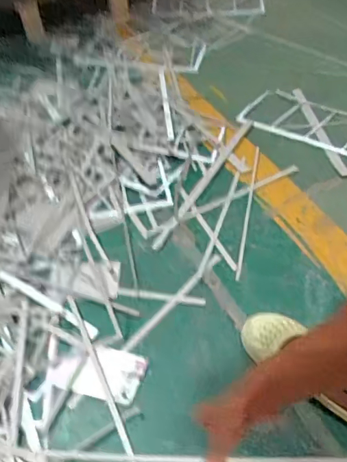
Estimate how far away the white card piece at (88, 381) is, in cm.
80.3
